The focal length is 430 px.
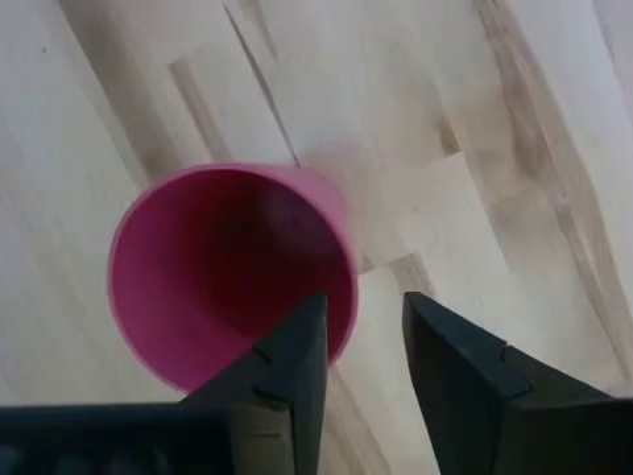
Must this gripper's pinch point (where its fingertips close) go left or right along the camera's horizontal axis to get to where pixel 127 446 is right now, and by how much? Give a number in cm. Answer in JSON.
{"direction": "left", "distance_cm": 3.1}

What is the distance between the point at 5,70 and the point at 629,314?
359mm

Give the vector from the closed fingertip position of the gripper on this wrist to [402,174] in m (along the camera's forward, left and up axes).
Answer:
(0.135, -0.034, 0.054)

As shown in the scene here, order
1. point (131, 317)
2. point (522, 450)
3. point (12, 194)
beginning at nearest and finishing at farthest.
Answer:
1. point (522, 450)
2. point (131, 317)
3. point (12, 194)

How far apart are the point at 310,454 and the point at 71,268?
198 millimetres

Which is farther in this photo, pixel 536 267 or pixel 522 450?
pixel 536 267

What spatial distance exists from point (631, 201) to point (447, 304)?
118 millimetres

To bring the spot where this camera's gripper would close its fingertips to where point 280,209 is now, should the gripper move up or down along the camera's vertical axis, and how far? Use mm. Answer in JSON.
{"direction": "up", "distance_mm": 34}

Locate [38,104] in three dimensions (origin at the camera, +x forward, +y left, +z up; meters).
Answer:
(0.212, 0.134, 0.064)

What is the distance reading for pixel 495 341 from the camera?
78 millimetres

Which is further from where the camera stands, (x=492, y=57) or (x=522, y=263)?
(x=522, y=263)

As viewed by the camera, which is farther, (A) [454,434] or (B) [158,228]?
(B) [158,228]

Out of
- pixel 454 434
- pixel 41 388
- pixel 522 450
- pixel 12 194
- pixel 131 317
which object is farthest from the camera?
pixel 41 388

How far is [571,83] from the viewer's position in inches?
8.83

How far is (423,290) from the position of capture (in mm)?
256

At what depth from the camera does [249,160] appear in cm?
25.1

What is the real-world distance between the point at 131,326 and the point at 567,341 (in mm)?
243

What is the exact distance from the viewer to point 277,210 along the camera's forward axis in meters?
0.235

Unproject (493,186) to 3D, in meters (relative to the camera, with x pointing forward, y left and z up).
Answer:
(0.240, -0.101, 0.029)

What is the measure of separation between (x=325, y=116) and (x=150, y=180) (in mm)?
110

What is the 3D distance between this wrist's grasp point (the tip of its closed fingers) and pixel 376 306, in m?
0.155

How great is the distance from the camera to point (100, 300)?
0.752 ft

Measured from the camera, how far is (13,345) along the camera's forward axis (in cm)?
24.2

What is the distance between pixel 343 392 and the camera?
0.275m

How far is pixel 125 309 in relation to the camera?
0.132 meters

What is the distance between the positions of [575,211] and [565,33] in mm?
96

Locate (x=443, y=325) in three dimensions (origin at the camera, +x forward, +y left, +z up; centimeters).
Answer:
(8.6, -2.6, -1.8)
